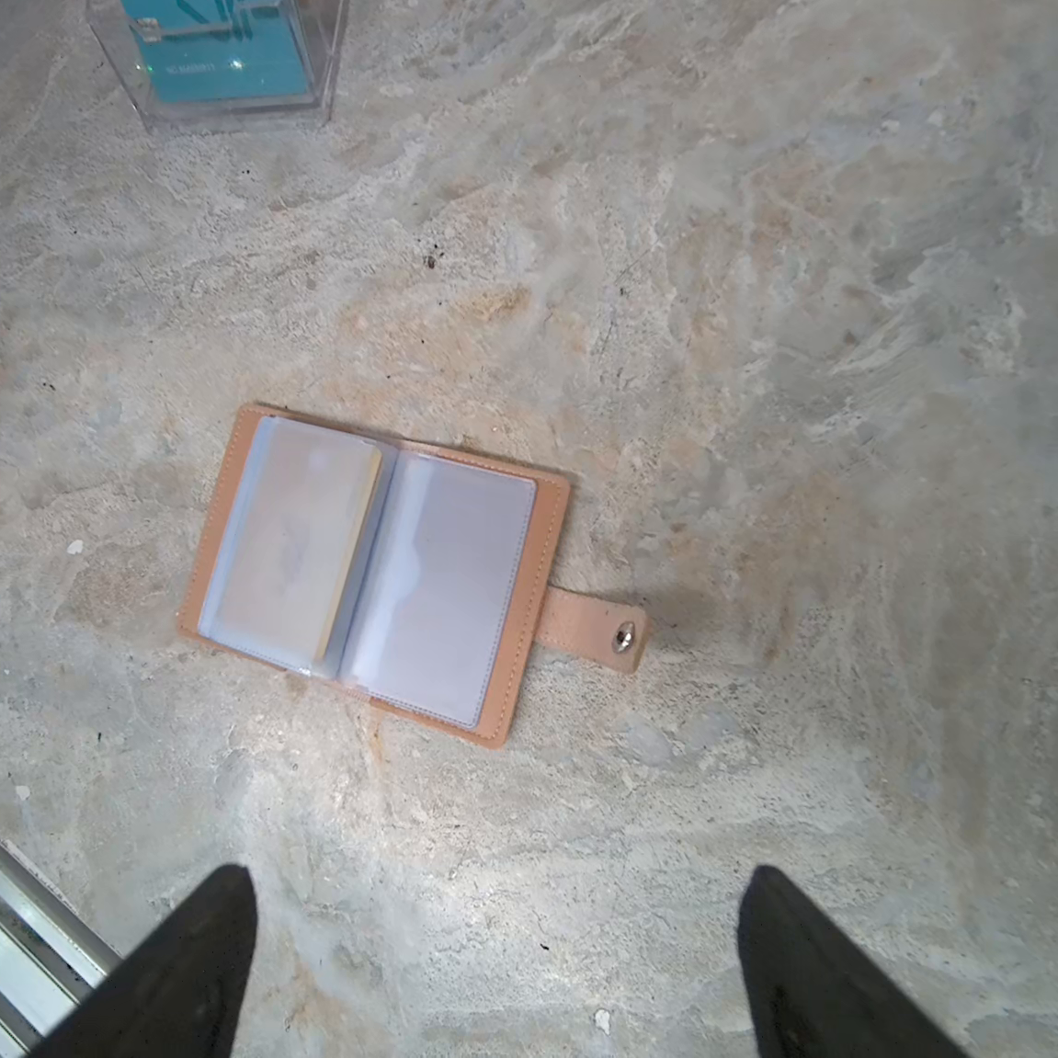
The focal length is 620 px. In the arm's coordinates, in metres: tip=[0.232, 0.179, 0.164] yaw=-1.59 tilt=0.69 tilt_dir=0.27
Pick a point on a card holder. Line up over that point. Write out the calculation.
Card holder: pixel (378, 550)
Where the gripper would land: (568, 767)
Offset right in the picture ≈ -0.077 m
Offset up in the picture ≈ 0.082 m
Picture right, in the arm's axes = (cos(yaw), sin(yaw)) = (cos(-1.59), sin(-1.59)) = (-0.019, -1.000)
Picture up, in the arm's axes = (-sin(yaw), cos(yaw)) = (1.000, -0.019)
Move = offset right * picture right + offset up * picture up = -0.077 * (-0.019, -1.000) + 0.082 * (1.000, -0.019) = (0.083, 0.075) m
Target = tip + move = (0.232, 0.179) + (0.083, 0.075) = (0.315, 0.254) m
Distance to move = sqrt(0.083^2 + 0.075^2) = 0.112 m
Lined up already (within 0.02 m)? 0.112 >= 0.02, so no
